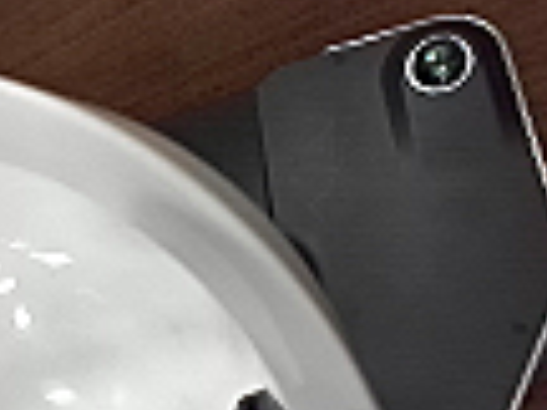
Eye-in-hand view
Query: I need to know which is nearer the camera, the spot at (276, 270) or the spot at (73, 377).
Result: the spot at (276, 270)
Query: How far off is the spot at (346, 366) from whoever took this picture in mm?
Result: around 110 mm
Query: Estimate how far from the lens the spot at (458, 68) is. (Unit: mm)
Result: around 421 mm
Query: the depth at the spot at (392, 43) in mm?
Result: around 451 mm
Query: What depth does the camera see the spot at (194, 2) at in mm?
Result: around 746 mm
